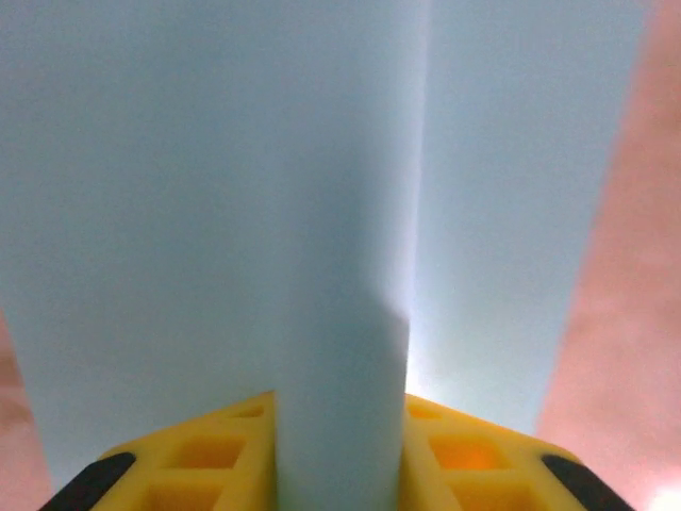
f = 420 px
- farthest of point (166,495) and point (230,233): point (230,233)
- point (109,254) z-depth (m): 0.087
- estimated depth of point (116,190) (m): 0.085
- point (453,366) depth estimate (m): 0.106
